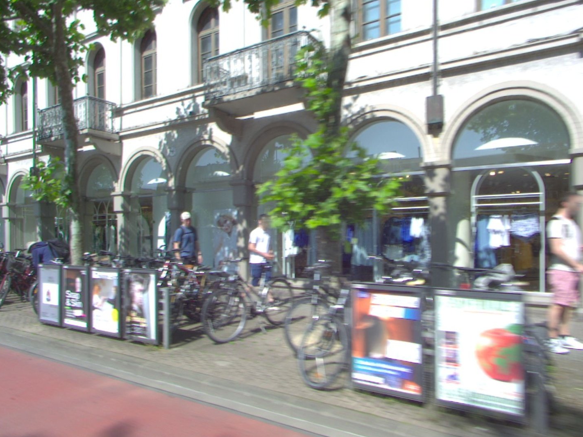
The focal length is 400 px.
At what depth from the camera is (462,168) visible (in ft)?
25.4

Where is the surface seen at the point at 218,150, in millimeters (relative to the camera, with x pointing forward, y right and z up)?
(11807, -2092, 1880)

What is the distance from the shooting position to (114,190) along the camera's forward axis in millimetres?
14693

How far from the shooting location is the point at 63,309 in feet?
20.9

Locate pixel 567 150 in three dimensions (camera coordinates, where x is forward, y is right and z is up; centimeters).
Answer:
(784, 549, 130)

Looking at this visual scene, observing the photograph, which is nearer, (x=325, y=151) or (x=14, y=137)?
(x=325, y=151)

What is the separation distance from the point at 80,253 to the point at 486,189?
534 inches

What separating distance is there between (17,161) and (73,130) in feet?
34.9

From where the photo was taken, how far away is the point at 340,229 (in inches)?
191

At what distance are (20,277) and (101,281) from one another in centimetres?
399

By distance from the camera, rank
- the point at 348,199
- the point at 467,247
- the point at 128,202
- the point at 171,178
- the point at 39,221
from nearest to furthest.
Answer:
the point at 348,199 < the point at 467,247 < the point at 171,178 < the point at 128,202 < the point at 39,221

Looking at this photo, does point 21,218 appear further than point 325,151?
Yes

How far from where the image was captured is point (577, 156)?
6.54 m

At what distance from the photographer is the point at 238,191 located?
34.5 ft

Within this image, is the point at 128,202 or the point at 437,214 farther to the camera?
the point at 128,202

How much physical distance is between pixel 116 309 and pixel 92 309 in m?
0.54

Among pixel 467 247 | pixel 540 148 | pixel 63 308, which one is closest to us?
pixel 63 308

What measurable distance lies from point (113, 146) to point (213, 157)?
355 cm

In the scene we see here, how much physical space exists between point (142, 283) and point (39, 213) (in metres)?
13.1

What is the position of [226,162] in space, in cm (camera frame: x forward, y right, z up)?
(1160, -184, 153)

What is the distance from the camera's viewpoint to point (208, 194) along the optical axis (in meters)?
13.1

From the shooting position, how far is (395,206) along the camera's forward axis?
539 centimetres

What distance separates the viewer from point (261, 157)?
34.9ft
